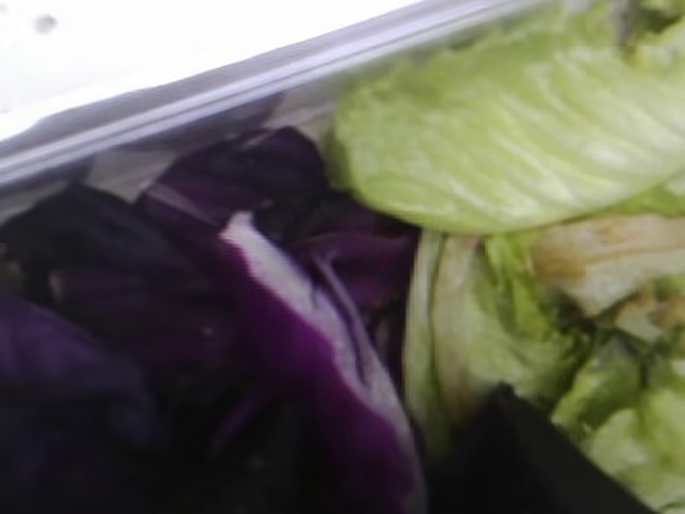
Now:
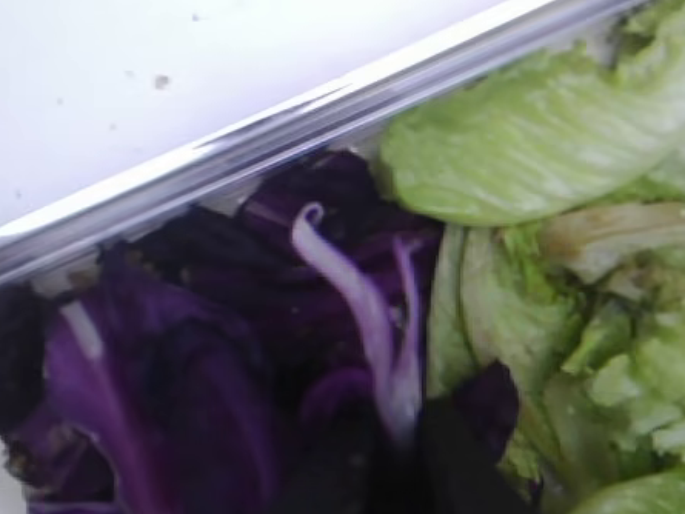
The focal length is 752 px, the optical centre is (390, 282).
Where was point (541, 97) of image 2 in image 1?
[543, 74]
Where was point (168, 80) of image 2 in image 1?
[54, 23]
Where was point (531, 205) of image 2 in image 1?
[522, 210]
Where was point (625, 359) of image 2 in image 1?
[631, 416]
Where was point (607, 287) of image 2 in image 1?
[614, 321]
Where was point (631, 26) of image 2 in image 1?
[653, 0]
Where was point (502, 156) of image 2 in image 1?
[492, 145]
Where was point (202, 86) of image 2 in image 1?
[103, 34]
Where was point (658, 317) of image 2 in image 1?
[675, 364]
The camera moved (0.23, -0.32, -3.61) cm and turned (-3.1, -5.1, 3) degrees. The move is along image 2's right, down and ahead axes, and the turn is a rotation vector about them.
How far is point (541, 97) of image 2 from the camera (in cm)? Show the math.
Same point in image 1: (543, 74)
Lens distortion: small
Corrected for the turn = (543, 74) rotated by (3.1, 5.1, -3) degrees = (605, 14)
Shift in y = 14 - 97 = -83 px
Pixels from centre = 14 - 282 = -268 px
Depth = (focal length * move down - pixels from centre * move ahead) / shift = (752 * (-0.32) - (-268) * (-3.61)) / (-83) = (-240.64 - 967.48) / (-83) = -1208.12 / (-83) = 14.6 cm
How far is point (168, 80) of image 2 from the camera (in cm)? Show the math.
Same point in image 1: (54, 23)
Lens distortion: small
Corrected for the turn = (54, 23) rotated by (3.1, 5.1, -3) degrees = (112, 3)
Shift in y = 3 - 80 = -77 px
Pixels from centre = 3 - 282 = -279 px
Depth = (focal length * move down - pixels from centre * move ahead) / shift = (752 * (-0.32) - (-279) * (-3.61)) / (-77) = (-240.64 - 1007.19) / (-77) = -1247.83 / (-77) = 16.2 cm
